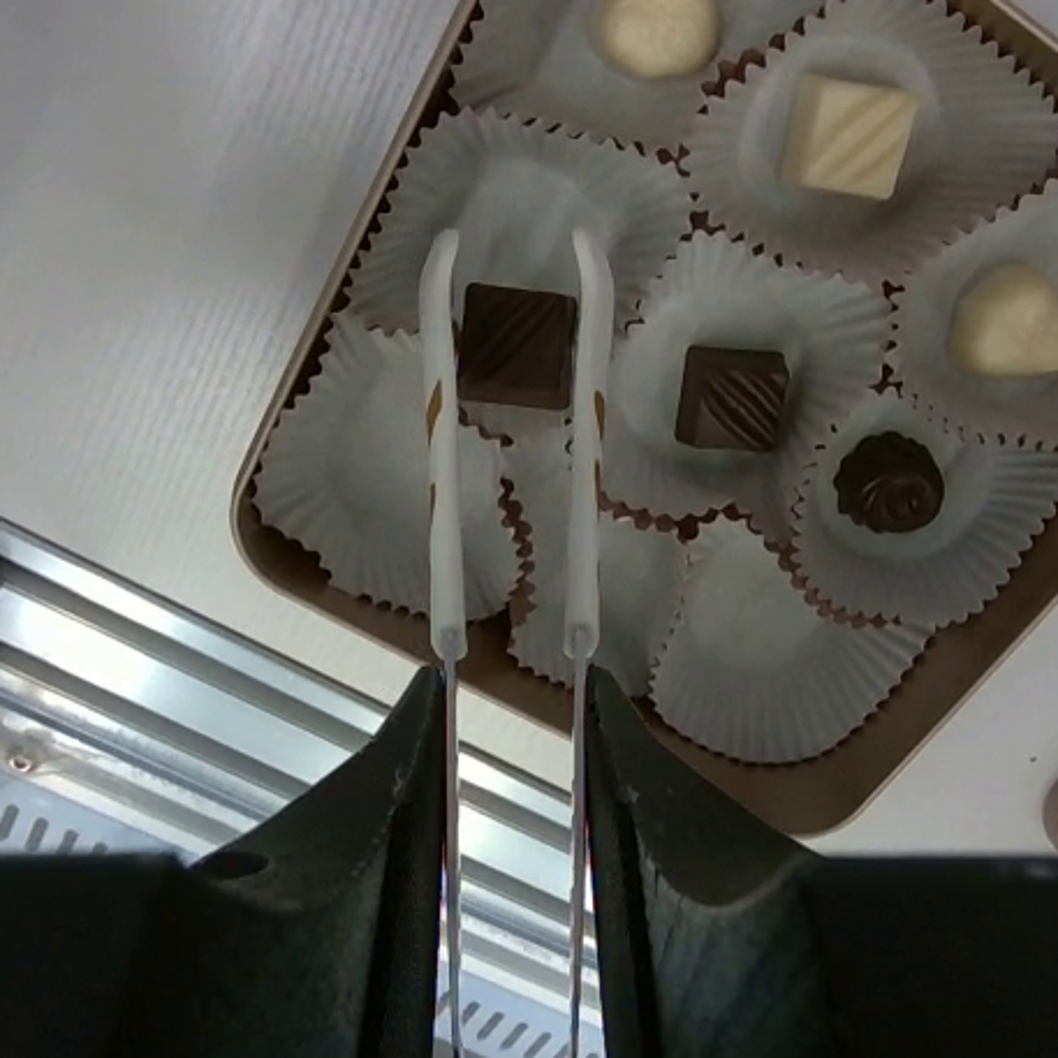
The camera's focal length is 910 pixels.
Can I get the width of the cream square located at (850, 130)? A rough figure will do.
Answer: 3 centimetres
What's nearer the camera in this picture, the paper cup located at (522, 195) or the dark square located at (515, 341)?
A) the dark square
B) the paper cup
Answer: A
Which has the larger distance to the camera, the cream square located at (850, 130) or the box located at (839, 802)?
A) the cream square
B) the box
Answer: B
